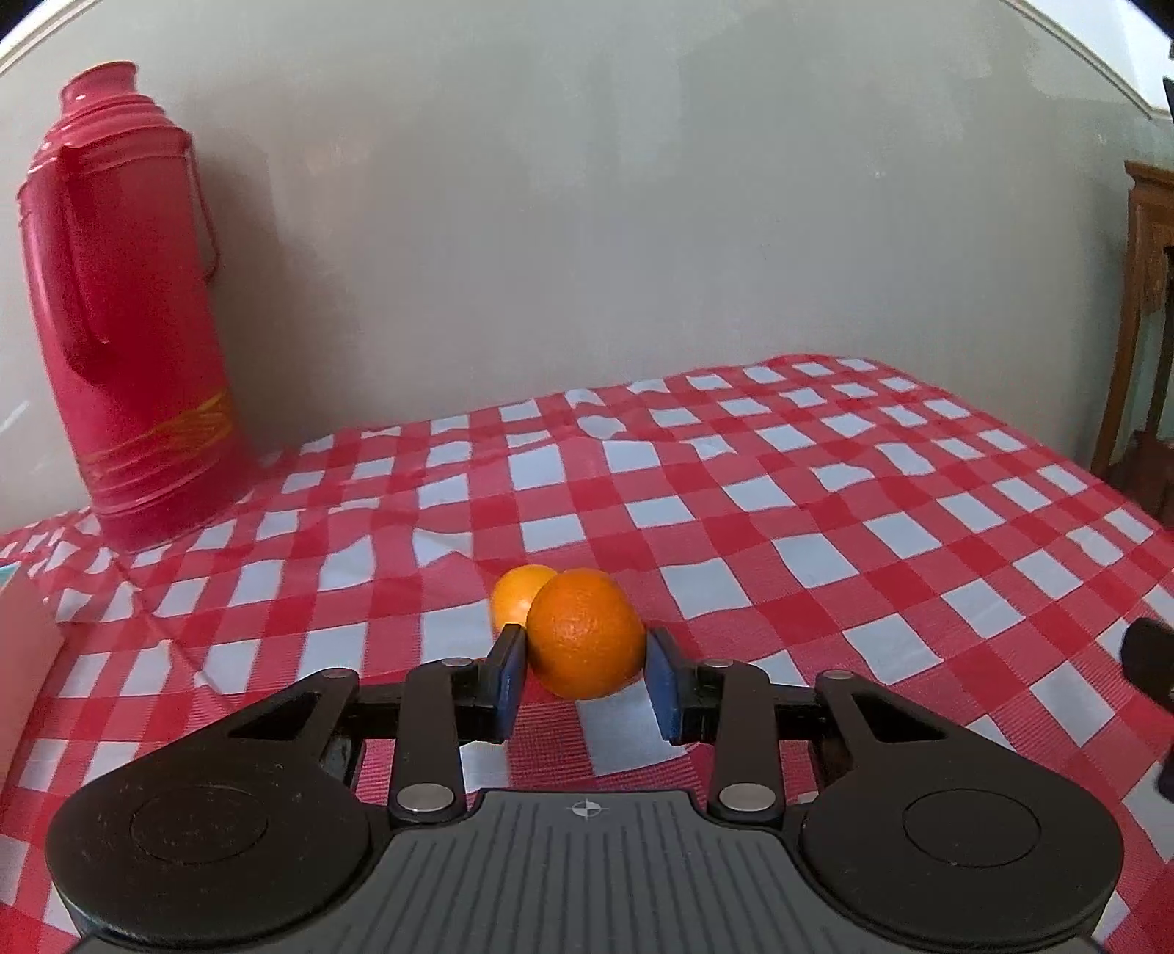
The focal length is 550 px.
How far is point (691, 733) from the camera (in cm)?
9.8
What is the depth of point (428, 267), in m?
0.40
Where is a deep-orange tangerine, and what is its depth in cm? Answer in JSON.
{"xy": [585, 632], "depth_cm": 13.5}
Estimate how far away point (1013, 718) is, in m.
0.14
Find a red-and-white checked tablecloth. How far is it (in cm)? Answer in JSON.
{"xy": [807, 528], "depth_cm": 25.3}
